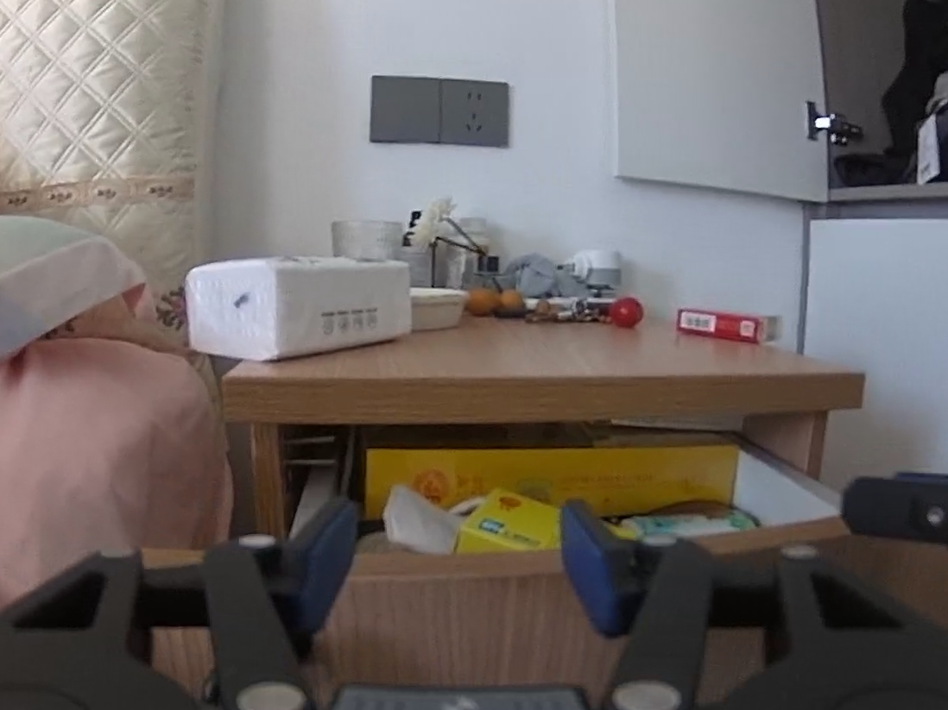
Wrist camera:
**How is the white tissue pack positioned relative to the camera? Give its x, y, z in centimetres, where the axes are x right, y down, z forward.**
(-11.3, -3.1, 35.2)

